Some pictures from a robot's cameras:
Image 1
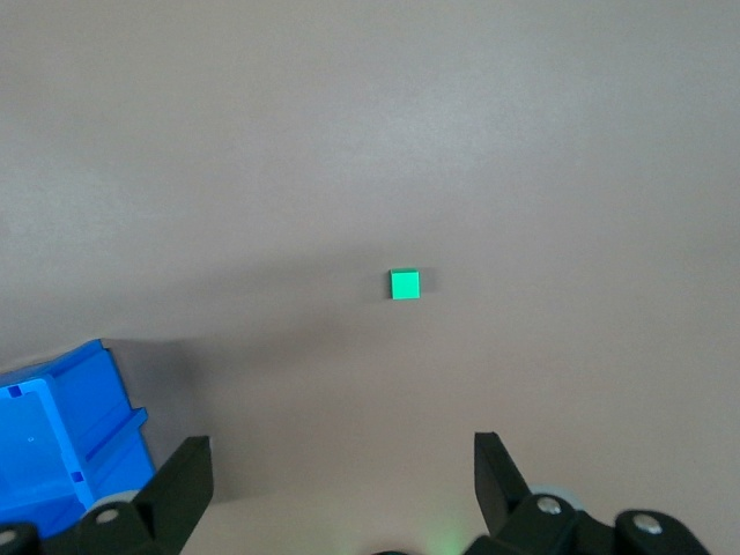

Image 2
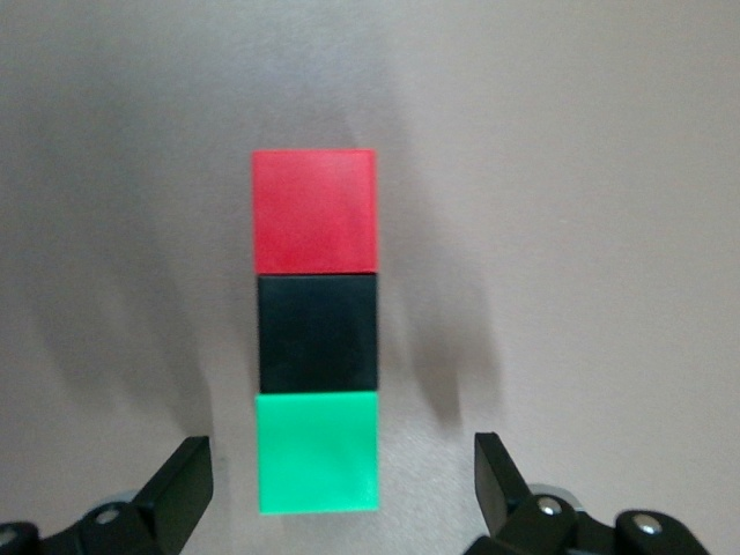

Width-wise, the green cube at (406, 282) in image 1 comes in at 4 centimeters.
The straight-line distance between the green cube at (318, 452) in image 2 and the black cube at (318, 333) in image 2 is 3 centimeters.
